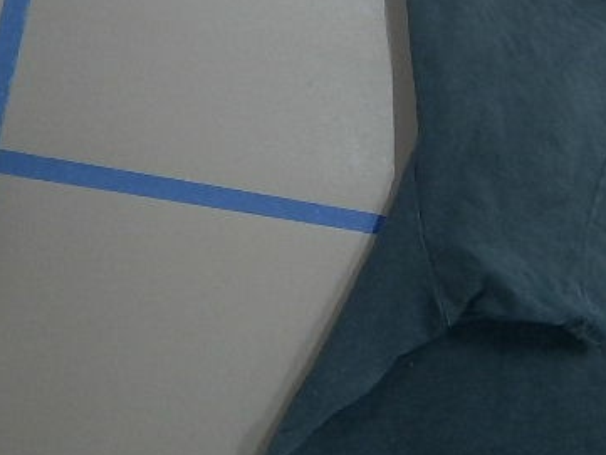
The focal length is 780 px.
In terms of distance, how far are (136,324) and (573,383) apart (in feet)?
0.708

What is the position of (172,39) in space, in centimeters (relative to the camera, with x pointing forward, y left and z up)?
(35.8, 6.0, 8.6)

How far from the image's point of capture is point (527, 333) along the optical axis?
386mm

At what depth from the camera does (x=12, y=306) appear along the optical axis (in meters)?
0.309

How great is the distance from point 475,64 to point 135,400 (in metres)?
0.241

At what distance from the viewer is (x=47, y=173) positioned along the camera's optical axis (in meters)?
0.324

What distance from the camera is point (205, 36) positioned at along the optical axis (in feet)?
1.193

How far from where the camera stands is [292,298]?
0.351 metres

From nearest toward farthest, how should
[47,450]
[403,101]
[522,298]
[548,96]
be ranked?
1. [47,450]
2. [522,298]
3. [403,101]
4. [548,96]

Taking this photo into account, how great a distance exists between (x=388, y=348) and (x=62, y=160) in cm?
16.1

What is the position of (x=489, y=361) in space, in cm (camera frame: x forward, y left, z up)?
(37.5, -9.0, -6.5)

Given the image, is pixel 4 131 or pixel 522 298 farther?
pixel 522 298

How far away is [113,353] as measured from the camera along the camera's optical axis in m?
0.318

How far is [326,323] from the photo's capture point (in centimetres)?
35.4

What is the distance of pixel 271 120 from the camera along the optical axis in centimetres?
36.6

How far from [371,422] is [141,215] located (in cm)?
13.4

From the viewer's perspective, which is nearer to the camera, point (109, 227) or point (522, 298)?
point (109, 227)

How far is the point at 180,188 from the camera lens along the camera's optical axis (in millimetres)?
343

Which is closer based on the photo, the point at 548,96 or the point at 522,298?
the point at 522,298

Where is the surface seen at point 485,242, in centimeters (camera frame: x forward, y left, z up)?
(38.0, -9.0, -0.8)

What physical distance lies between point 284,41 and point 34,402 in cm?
19.5

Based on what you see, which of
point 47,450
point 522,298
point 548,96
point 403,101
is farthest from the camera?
point 548,96

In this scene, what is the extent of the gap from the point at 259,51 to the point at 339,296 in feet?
0.403
